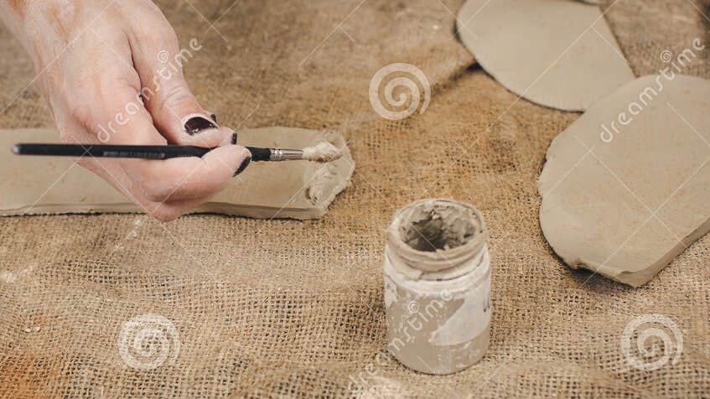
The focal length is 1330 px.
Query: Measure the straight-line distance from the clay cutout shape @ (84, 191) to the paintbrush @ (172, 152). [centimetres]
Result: 12.9 centimetres
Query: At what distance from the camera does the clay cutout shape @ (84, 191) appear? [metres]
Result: 0.781 metres
